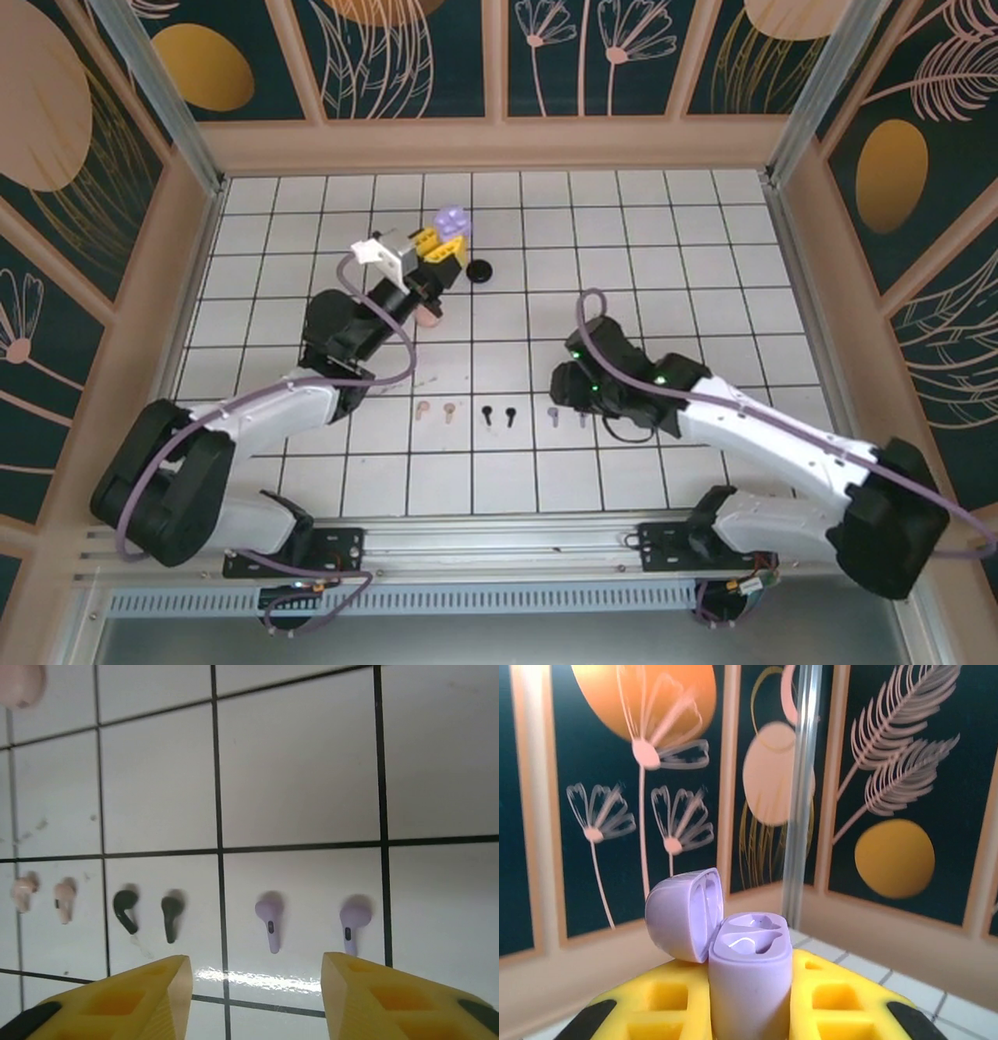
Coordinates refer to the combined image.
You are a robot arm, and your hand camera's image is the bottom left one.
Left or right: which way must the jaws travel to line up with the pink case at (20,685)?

In this image, the pink case at (20,685) sits on the gripper's left.

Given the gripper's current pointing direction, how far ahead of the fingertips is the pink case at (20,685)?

In the pointing direction, the distance still to close between the jaws and the pink case at (20,685) is 0.21 meters.

